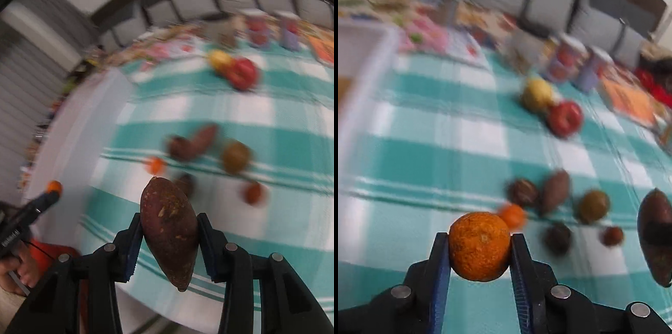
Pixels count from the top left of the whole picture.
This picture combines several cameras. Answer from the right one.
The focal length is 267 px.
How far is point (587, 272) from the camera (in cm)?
30.6
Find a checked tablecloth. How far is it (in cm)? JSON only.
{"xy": [438, 128], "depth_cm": 38.4}
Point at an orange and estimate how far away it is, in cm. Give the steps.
Position in the image: (478, 253)
Endpoints: (479, 212), (479, 282)
Size in the image = 282 − 212 = 70 px
Actual size ≈ 3.1 cm
Depth = focal length × actual size / size in the image = 267 × 3.1 / 70 = 11.8 cm
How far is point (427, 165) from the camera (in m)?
0.337
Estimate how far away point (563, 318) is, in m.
0.068
